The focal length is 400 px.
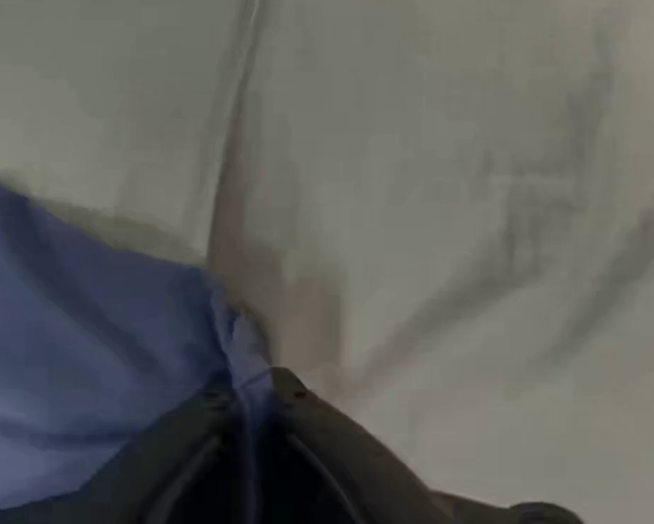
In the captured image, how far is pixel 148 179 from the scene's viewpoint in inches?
5.39

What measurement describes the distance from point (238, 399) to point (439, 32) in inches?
6.36

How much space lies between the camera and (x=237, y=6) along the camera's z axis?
154 mm

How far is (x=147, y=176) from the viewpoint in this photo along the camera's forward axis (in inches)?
5.39

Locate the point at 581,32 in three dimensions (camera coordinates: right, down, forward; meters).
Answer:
(0.137, -0.108, 0.159)

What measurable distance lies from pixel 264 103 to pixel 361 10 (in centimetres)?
6.5

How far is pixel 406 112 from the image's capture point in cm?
14.5

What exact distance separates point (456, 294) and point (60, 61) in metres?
0.202

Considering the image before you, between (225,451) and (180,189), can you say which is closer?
(225,451)

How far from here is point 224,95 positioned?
0.144 metres

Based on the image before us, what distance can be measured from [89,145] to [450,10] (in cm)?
17.1

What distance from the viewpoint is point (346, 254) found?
0.134m

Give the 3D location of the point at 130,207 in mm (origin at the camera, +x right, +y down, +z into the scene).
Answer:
(-72, -19, 135)

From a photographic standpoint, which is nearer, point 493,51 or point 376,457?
point 376,457

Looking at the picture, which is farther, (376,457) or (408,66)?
(408,66)

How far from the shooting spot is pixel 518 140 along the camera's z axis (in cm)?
14.5

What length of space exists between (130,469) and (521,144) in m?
0.162

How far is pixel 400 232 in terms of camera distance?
13.6cm

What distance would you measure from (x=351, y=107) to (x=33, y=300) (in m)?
0.151

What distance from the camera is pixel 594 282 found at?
0.447 feet

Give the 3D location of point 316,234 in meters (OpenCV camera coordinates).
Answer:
(-0.003, -0.009, 0.135)
